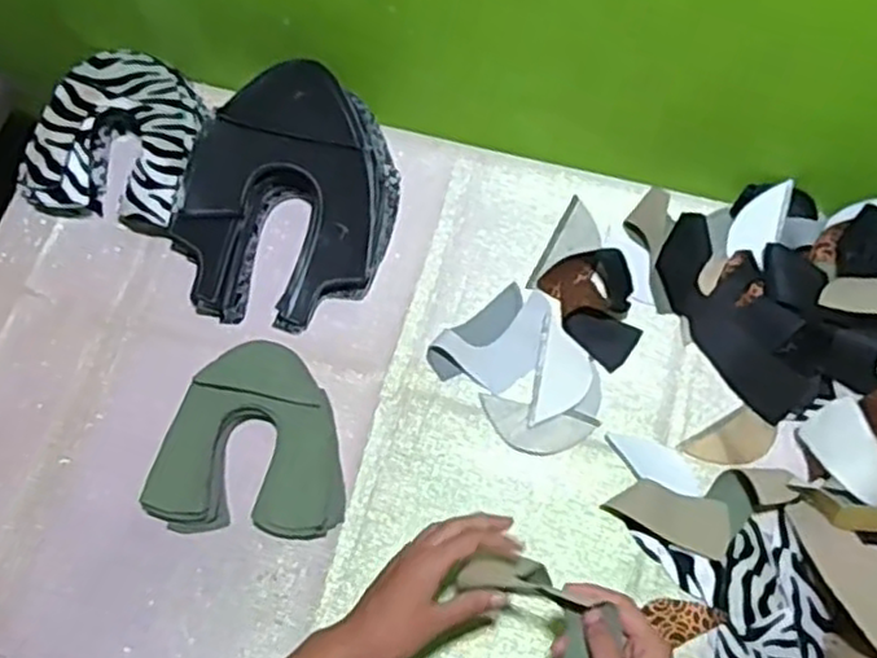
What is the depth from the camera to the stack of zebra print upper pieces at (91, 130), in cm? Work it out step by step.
Edge pixels: (140, 52), (82, 217)
Physical span across the view ≈ 17.3 cm
Span in pixels = √((140 - 82)² + (217 - 52)²) = 175 px
Focal length ≈ 800 px
Depth = focal length × physical span / span in pixels = 800 × 17.3 / 175 = 79.1 cm
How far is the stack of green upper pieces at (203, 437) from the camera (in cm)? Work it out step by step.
Edge pixels: (140, 494), (345, 494)
Physical span across the view ≈ 18.3 cm
Span in pixels = 345 - 140 = 205 px
Depth = focal length × physical span / span in pixels = 800 × 18.3 / 205 = 71.4 cm
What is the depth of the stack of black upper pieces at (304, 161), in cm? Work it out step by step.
Edge pixels: (290, 59), (290, 333)
Physical span across the view ≈ 25.8 cm
Span in pixels = 333 - 59 = 274 px
Depth = focal length × physical span / span in pixels = 800 × 25.8 / 274 = 75.3 cm
